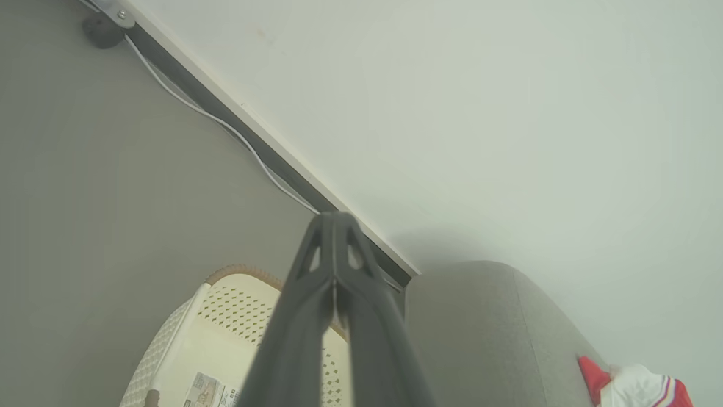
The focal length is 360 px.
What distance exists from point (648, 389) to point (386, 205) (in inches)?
22.54

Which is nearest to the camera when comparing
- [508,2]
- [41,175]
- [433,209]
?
[41,175]

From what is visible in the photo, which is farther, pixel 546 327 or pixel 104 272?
pixel 546 327

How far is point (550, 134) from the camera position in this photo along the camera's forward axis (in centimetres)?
68.1

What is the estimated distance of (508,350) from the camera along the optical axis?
1.922ft

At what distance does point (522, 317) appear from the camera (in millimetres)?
629

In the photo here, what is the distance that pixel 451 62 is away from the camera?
0.621m

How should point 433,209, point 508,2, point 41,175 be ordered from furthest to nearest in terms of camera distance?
point 433,209 > point 508,2 > point 41,175

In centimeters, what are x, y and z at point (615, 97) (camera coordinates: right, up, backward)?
(43.6, 18.2, -61.9)

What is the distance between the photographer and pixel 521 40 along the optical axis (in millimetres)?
583

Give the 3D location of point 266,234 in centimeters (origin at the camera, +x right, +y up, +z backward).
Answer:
(-19.4, -6.4, -72.4)

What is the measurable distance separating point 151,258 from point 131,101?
305mm

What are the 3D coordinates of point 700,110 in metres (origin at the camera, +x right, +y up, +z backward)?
(0.578, 0.158, -0.609)

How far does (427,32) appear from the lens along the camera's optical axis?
0.595 meters

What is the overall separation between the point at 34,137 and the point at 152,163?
0.548 ft

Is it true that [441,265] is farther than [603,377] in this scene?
Yes

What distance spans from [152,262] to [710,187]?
3.328 feet

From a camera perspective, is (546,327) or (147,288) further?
(546,327)

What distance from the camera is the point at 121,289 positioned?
1.547 ft

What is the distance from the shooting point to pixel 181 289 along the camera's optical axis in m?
0.538

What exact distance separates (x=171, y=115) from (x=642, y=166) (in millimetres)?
915

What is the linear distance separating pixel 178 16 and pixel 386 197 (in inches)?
22.29

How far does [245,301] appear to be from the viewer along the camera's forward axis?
1.653ft
